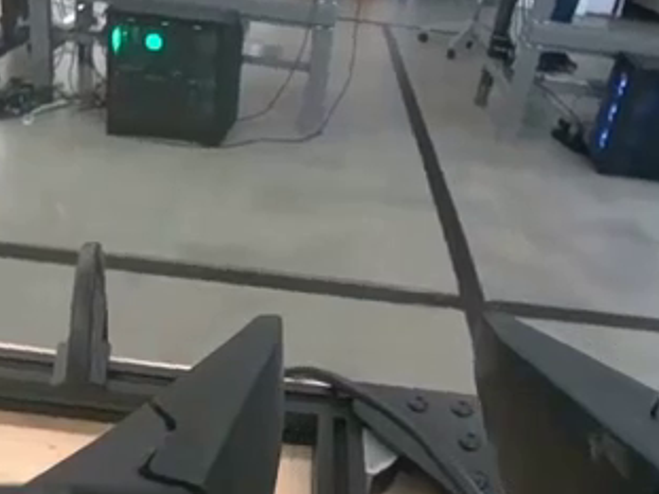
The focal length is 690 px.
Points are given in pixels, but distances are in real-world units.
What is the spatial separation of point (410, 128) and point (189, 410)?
3.11 metres

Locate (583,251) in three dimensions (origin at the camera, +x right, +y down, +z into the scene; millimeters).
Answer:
(844, 12, 2309)

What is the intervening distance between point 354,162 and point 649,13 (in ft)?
5.16

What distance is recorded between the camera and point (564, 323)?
1.93 metres

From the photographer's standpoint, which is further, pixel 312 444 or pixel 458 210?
pixel 458 210

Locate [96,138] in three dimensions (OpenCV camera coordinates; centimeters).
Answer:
(-88.1, -40.9, 256.1)

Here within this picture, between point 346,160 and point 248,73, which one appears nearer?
point 346,160

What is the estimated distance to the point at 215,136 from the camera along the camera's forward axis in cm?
268.7

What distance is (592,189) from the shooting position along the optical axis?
2777 millimetres

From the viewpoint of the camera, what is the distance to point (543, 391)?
0.08 meters

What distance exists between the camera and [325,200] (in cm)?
237.7

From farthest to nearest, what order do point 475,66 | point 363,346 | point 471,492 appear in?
point 475,66
point 363,346
point 471,492

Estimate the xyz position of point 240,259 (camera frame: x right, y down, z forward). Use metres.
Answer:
(-0.257, 0.035, 1.978)

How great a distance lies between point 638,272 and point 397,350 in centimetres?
99.9

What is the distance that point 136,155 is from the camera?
2479 millimetres

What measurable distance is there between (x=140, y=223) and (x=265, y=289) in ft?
1.61

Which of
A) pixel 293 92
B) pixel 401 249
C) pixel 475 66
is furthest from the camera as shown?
pixel 475 66

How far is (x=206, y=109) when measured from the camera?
263.2cm

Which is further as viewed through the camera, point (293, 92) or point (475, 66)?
point (475, 66)

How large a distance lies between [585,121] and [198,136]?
1.81 metres

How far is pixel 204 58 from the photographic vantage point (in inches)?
99.90

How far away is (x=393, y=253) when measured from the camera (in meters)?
2.12

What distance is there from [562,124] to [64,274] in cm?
243.2
